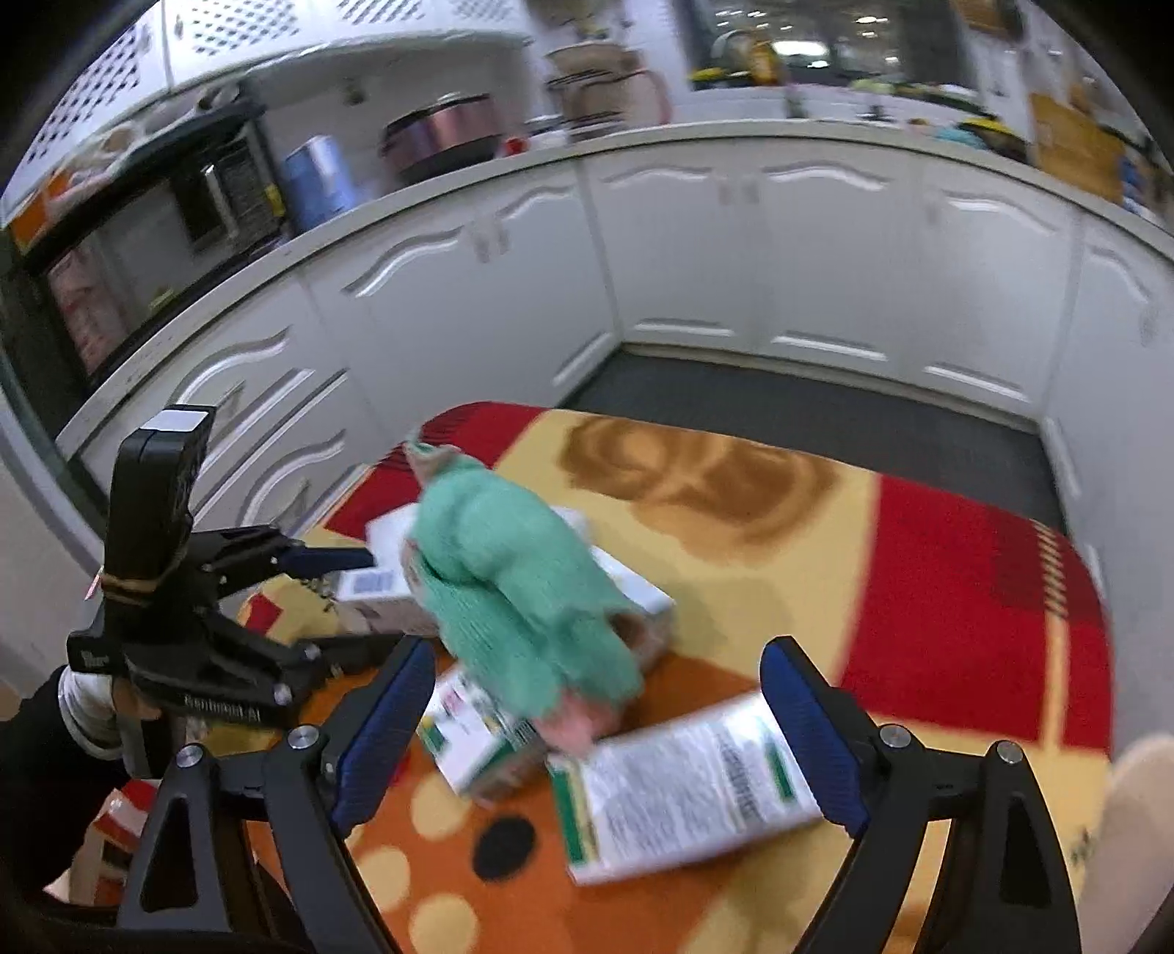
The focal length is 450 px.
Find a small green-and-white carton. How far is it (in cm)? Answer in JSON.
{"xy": [478, 749], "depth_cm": 15.4}
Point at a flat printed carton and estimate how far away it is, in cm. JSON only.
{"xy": [683, 786], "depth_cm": 13.7}
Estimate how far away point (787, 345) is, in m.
1.156
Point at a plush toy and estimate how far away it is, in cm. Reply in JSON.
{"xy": [514, 588], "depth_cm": 15.8}
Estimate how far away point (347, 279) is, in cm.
62.6
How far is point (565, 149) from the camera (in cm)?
92.3
